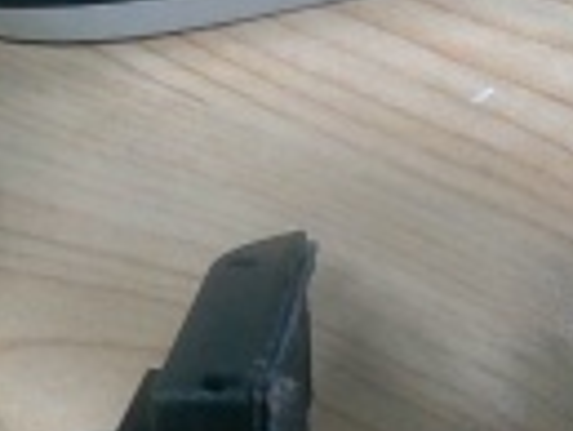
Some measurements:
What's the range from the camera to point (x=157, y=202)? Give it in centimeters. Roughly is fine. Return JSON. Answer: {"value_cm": 13}
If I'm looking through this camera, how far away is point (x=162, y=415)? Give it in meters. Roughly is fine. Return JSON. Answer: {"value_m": 0.07}
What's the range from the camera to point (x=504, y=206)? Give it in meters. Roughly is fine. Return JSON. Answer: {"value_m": 0.12}
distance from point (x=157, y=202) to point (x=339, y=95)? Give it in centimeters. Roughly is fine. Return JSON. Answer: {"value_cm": 3}
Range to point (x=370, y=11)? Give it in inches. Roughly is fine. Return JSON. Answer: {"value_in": 5}
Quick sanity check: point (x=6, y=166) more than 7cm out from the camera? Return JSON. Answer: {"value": true}
